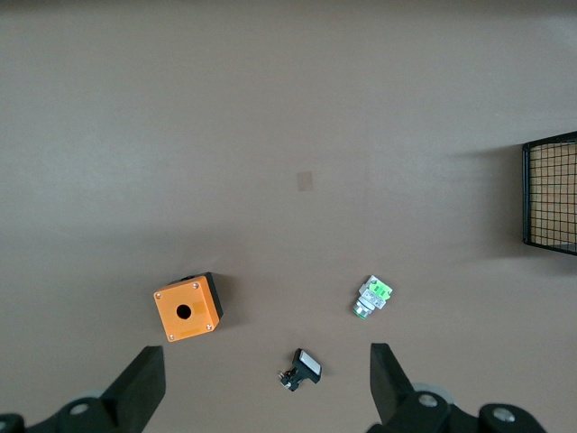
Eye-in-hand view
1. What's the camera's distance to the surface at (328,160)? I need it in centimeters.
54.2cm.
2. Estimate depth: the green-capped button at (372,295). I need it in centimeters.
53.0cm.
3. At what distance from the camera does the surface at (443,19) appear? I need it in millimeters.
521mm.
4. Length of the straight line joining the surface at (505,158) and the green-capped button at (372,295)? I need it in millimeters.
295mm.
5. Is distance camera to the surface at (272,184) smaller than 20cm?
No.
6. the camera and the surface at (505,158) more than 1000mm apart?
No.
